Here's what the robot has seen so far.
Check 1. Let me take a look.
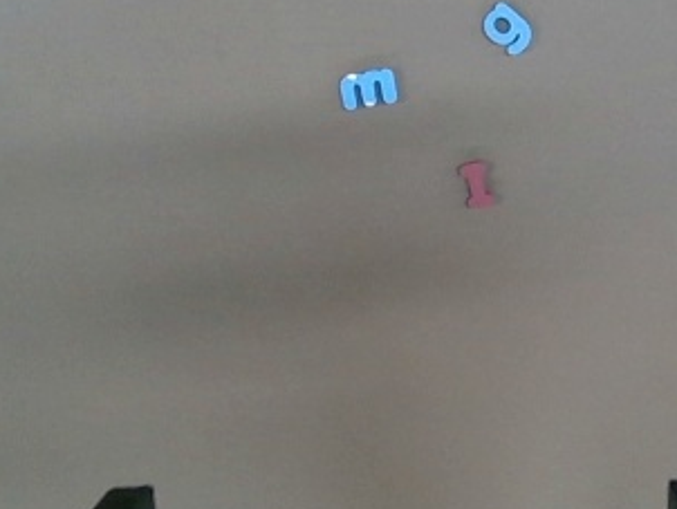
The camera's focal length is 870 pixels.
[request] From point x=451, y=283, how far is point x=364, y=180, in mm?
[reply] ~97 mm
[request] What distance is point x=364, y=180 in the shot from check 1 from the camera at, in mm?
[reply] ~608 mm
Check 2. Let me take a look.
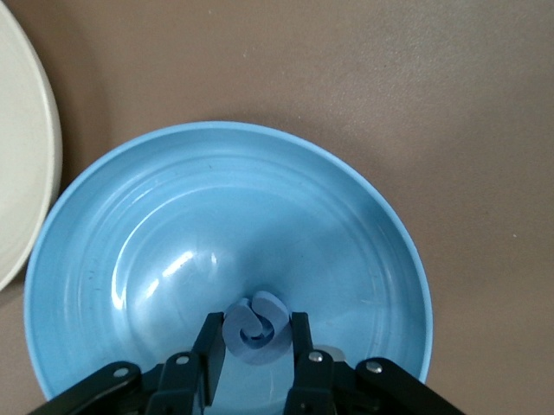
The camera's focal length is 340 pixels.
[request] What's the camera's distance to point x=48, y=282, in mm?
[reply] ~169 mm
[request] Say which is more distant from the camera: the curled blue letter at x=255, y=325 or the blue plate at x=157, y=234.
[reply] The blue plate
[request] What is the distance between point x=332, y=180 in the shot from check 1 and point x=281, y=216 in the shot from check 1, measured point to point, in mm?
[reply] ~46 mm
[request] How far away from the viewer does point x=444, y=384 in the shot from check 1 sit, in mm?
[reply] ~646 mm
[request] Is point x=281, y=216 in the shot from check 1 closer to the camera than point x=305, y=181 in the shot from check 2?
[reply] No
